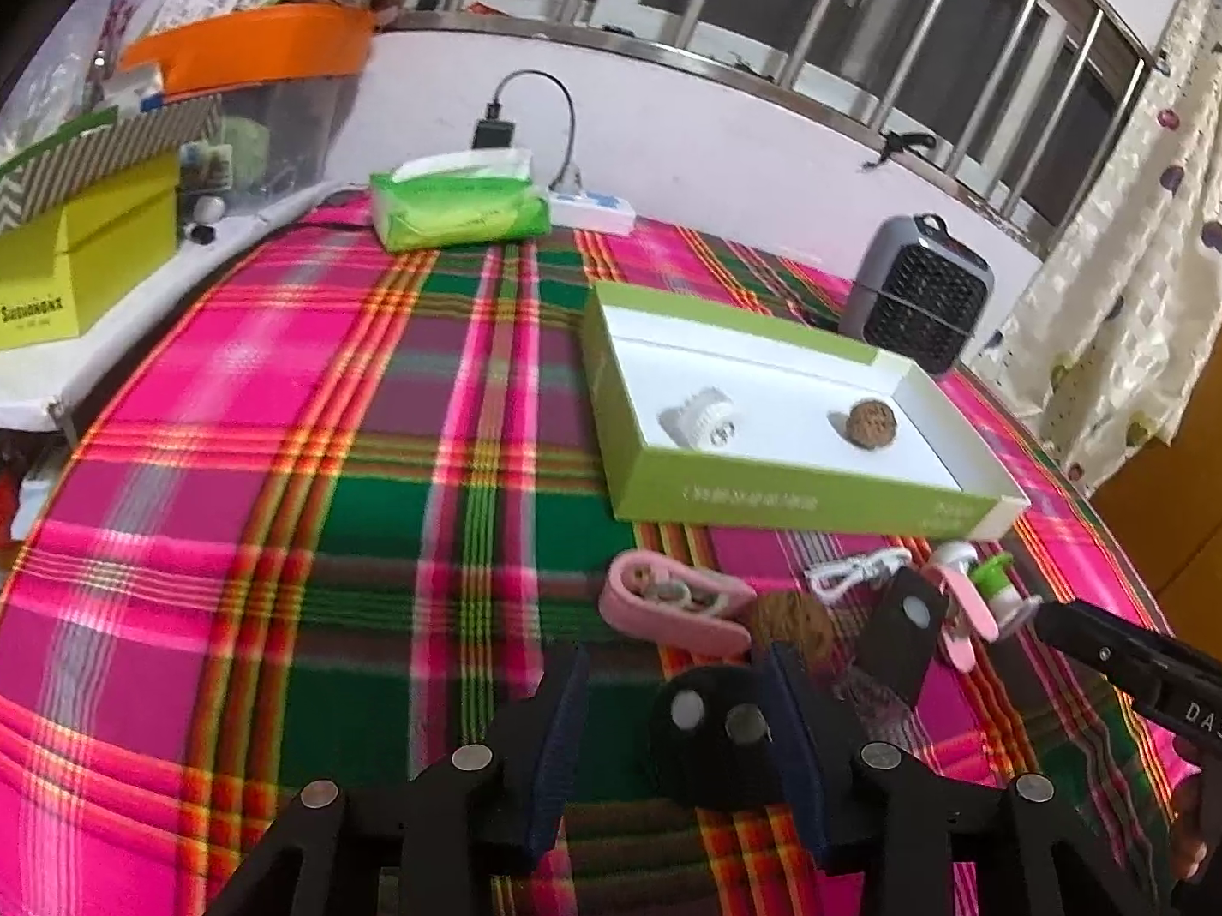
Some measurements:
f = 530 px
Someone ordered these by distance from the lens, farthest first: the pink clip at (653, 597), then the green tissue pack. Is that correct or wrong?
wrong
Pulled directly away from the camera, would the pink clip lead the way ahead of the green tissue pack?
no
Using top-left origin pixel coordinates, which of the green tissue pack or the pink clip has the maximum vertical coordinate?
the pink clip
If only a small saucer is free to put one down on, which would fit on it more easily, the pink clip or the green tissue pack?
the pink clip
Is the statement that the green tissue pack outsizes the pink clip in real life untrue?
no
